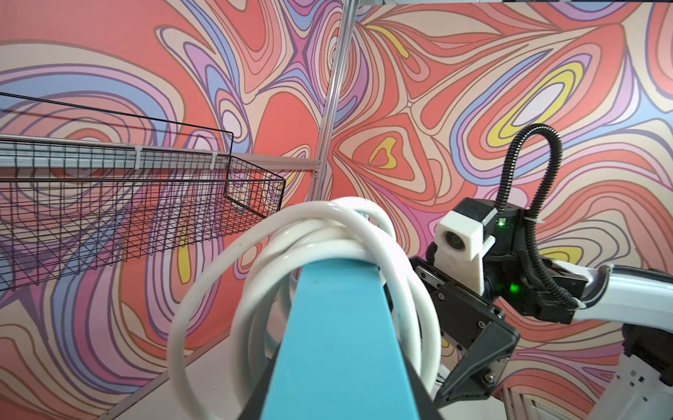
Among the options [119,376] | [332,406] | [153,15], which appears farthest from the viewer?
[119,376]

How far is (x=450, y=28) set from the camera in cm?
69.5

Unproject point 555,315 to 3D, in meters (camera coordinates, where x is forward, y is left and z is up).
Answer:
(0.295, -0.252, -0.114)

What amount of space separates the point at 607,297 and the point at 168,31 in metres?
0.738

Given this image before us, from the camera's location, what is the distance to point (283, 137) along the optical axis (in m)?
0.736

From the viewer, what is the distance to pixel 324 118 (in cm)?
87.7

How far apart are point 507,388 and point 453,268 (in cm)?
75.0

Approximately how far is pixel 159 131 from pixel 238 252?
0.462 meters

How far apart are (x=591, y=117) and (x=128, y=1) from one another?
0.937m

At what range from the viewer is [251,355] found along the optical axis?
97mm

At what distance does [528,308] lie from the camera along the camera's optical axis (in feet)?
0.972

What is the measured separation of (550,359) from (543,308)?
595 millimetres

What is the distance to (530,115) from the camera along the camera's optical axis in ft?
2.106

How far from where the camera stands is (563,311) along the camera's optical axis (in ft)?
0.961

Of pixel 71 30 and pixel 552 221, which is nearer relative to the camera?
pixel 71 30

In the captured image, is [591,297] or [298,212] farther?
[591,297]

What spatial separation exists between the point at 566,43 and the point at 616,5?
0.329 feet

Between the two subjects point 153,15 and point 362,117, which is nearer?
point 153,15

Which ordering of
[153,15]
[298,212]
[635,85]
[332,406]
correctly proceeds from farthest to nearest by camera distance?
[635,85]
[153,15]
[298,212]
[332,406]

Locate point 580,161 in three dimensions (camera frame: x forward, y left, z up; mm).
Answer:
(612, -588, 111)

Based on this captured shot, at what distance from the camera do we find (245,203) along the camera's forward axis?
26.83 inches

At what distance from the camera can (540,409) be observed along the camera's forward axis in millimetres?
695

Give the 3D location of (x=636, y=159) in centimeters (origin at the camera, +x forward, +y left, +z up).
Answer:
(57.2, -67.6, 10.7)
